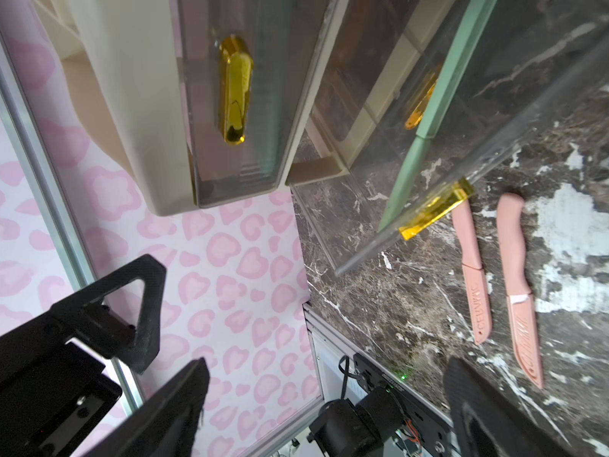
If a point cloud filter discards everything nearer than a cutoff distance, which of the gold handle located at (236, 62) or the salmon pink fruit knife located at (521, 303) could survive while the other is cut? The salmon pink fruit knife.
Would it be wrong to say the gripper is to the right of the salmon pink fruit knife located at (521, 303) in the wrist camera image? Yes.
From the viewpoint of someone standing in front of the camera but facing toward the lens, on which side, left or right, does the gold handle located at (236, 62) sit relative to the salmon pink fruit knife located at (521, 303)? Right.
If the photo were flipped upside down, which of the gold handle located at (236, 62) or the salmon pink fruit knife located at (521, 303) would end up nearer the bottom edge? The gold handle.
